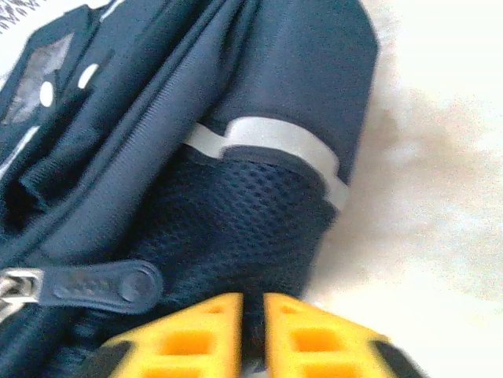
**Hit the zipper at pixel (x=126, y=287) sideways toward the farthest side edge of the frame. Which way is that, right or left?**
right

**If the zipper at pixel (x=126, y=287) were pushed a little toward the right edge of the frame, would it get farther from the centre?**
no

